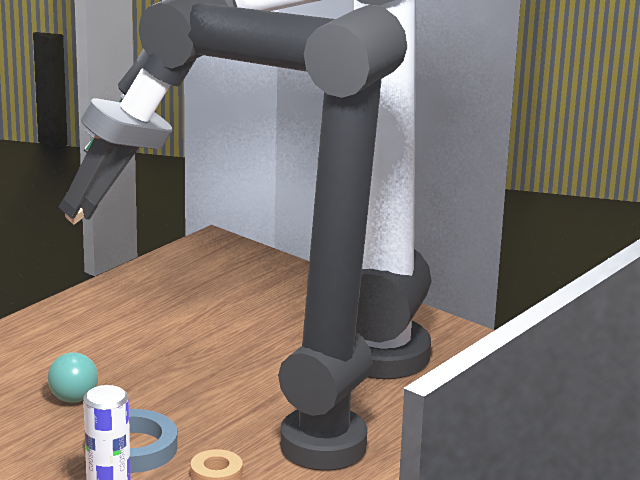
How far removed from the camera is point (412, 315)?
2244 millimetres

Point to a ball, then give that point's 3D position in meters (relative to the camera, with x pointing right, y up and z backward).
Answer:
(72, 377), at (-0.324, -0.180, -2.146)

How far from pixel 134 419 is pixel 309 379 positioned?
0.256 meters

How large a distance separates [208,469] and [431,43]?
1574mm

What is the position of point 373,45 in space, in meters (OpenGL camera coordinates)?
(0.059, 0.215, -1.815)

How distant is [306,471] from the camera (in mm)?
2048

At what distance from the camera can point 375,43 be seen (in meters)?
1.819

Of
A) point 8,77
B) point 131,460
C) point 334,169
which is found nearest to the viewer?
point 334,169

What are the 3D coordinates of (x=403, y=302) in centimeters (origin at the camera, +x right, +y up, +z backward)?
(11.3, -8.4, -221.2)

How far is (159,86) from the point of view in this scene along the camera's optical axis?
210.4cm

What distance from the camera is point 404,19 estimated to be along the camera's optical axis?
6.853 ft

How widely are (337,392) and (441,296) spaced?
1.734 m

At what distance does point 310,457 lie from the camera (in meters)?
2.041

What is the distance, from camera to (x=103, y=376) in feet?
7.384

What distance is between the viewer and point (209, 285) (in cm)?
251.4

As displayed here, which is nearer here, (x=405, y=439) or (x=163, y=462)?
(x=405, y=439)

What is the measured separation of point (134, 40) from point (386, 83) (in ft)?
10.261
